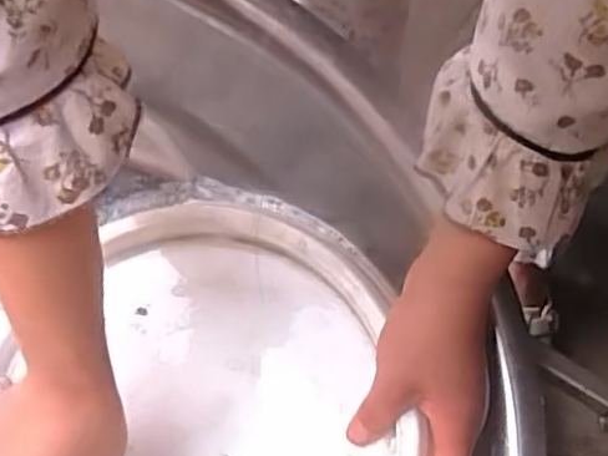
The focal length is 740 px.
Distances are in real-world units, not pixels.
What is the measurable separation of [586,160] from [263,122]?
238 mm

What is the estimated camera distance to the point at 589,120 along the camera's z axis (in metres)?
0.34

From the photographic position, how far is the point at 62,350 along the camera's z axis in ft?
1.19

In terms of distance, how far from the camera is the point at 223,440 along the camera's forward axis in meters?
0.45

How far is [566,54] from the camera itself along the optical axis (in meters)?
0.33

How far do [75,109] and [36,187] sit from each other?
0.04m

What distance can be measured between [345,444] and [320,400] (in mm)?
31

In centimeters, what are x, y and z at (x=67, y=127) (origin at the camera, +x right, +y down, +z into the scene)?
(-9.8, -4.0, 33.0)

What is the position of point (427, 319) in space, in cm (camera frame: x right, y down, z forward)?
(6.6, 4.9, 38.7)

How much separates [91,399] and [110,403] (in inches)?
0.40

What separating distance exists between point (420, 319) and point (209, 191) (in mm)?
242

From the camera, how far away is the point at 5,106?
1.036 ft

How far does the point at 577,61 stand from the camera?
1.094ft

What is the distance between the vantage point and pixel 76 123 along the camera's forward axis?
0.33 meters

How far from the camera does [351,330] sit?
0.46 m

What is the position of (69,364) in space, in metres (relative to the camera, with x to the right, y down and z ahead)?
(-0.113, 0.068, 0.366)

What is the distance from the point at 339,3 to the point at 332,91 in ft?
1.00

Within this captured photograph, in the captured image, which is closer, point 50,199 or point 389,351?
point 50,199

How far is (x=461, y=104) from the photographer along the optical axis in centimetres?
37.6
